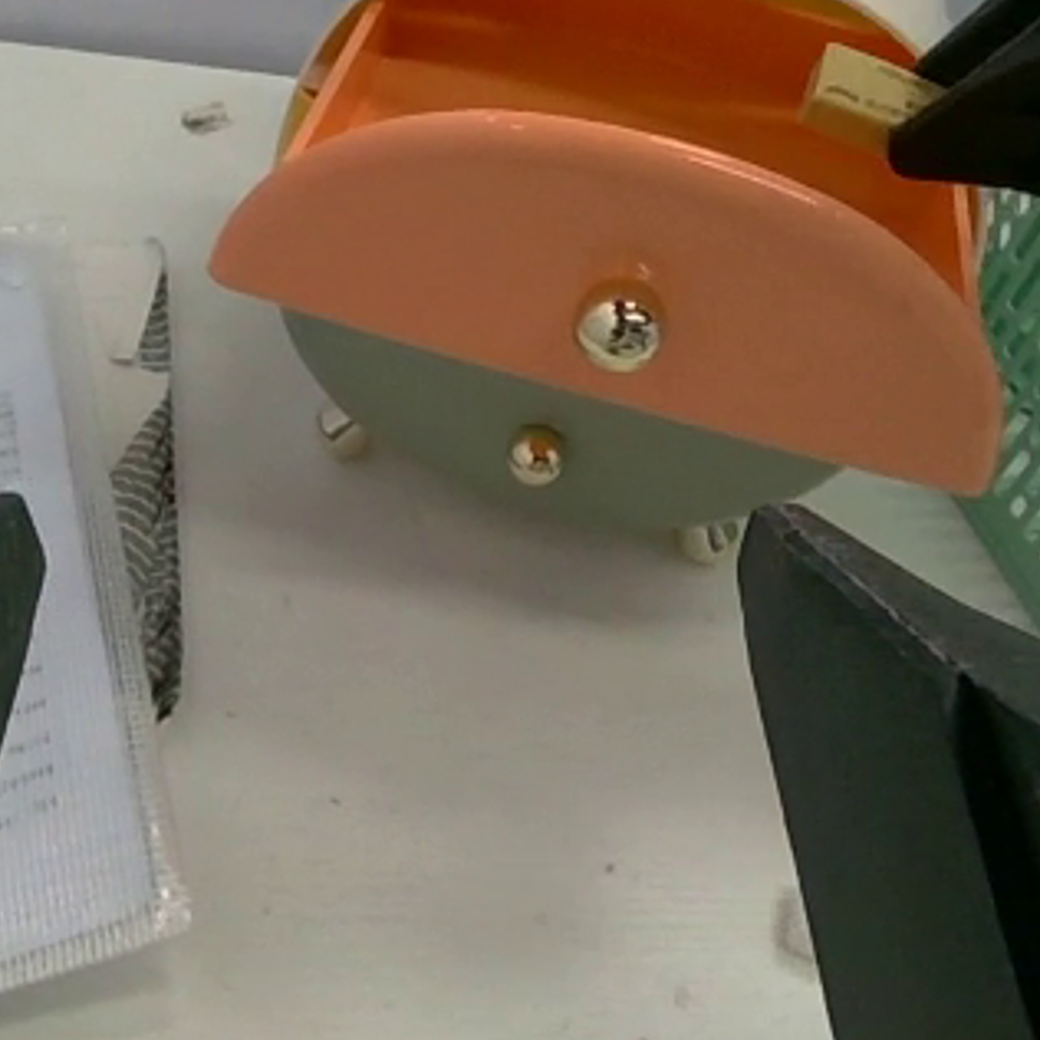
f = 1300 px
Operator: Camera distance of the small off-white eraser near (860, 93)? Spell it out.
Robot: Thirty-three centimetres.
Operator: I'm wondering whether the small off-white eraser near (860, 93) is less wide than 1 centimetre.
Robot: No.
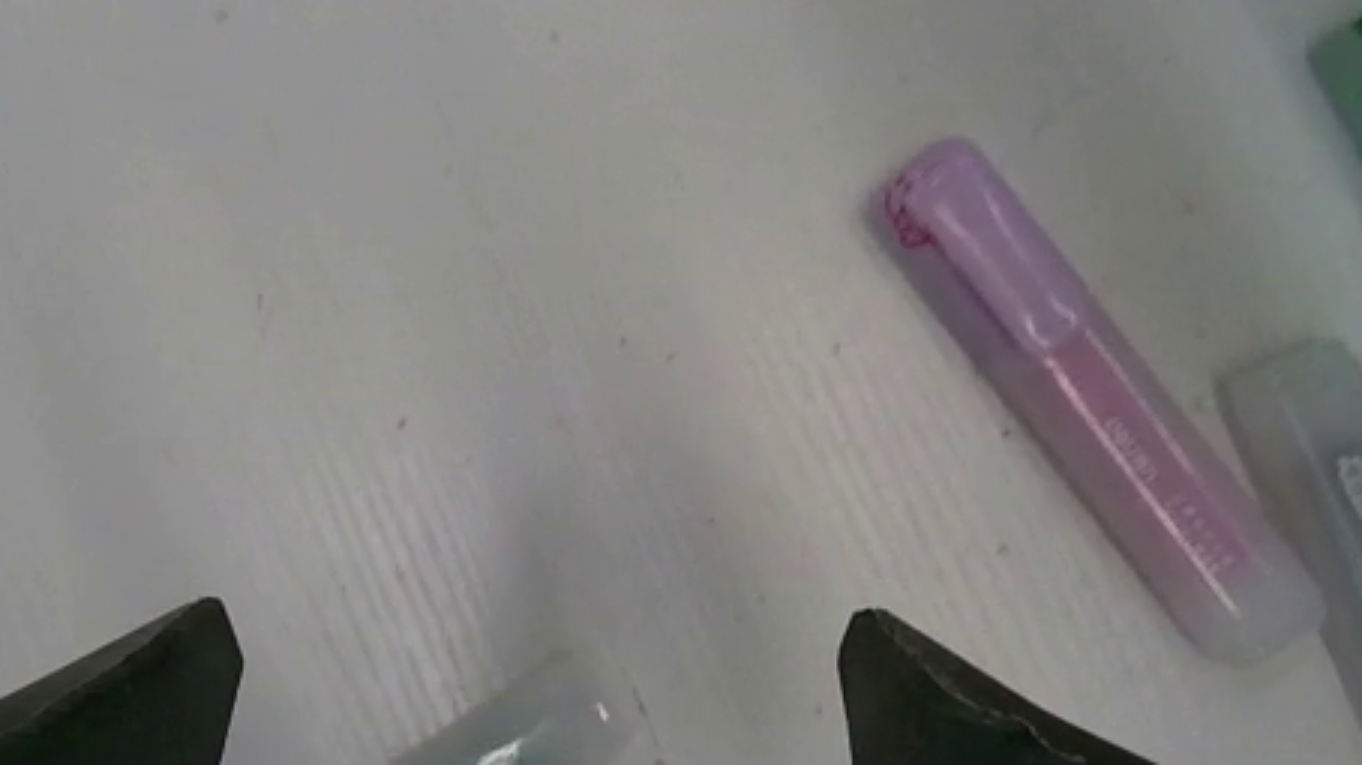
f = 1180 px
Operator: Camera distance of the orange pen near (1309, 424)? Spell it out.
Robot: Twenty-two centimetres.
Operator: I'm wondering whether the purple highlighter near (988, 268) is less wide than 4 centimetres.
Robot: Yes.
